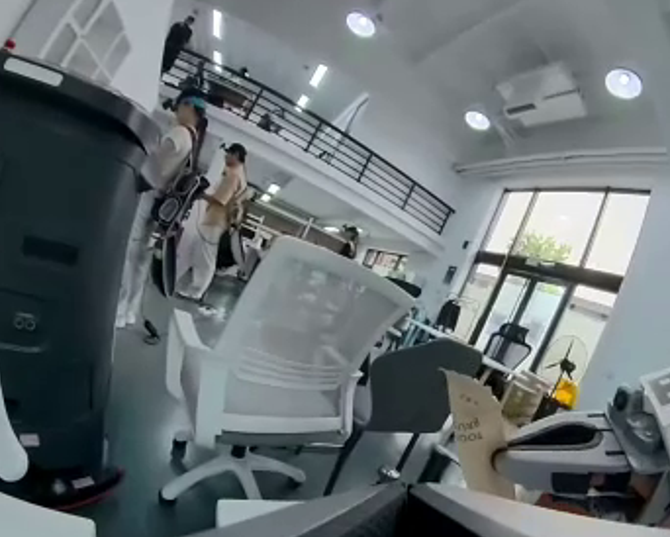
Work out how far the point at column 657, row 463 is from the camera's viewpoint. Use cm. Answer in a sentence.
From the lens, the point at column 657, row 463 is about 9.0 cm away.
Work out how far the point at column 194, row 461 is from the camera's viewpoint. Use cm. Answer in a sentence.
From the lens, the point at column 194, row 461 is about 92.8 cm away.
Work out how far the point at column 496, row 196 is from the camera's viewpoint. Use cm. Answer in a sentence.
From the lens, the point at column 496, row 196 is about 565.5 cm away.
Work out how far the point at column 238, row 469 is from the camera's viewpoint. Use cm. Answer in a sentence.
From the lens, the point at column 238, row 469 is about 83.6 cm away.
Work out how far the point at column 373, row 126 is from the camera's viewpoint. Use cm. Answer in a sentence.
From the lens, the point at column 373, row 126 is about 574.5 cm away.
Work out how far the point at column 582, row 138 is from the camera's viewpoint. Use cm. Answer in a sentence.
From the lens, the point at column 582, row 138 is about 378.1 cm away.
